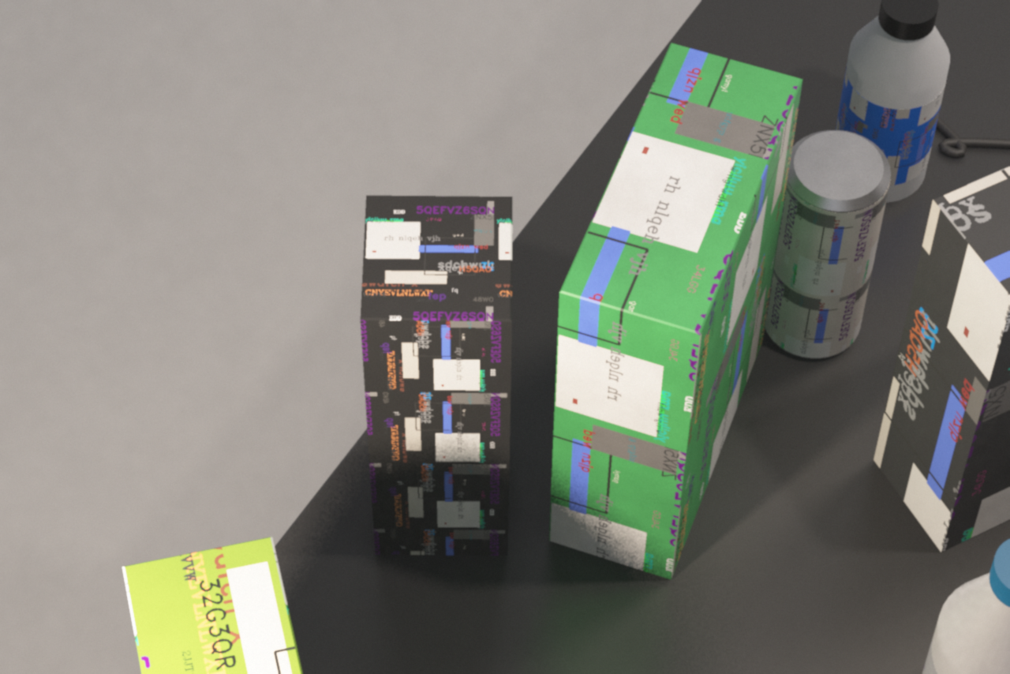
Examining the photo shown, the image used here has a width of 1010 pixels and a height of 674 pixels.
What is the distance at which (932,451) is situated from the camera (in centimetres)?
126.8

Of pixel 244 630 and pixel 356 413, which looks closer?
pixel 244 630

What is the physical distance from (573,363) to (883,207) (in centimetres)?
21.1

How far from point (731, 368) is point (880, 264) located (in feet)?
0.579

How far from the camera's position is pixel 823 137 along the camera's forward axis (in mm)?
1292

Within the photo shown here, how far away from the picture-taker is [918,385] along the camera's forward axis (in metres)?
1.253

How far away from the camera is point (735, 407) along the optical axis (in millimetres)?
1347

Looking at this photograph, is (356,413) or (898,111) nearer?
(898,111)

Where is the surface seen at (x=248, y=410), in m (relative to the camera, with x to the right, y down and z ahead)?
(-0.217, 0.062, 2.167)

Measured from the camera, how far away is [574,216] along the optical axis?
1432 millimetres

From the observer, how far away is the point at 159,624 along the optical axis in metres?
1.034

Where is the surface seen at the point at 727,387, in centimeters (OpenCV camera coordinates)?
(11.2, 2.6, 128.8)

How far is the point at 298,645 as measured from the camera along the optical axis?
127.2 cm

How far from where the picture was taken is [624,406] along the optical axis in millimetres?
1188

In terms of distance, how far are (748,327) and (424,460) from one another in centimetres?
18.6

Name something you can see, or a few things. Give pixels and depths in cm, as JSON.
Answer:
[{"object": "can", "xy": [827, 243], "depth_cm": 129.1}]

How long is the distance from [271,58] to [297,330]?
1.043ft

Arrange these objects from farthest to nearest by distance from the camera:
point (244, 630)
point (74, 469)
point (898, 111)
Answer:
point (74, 469) → point (898, 111) → point (244, 630)
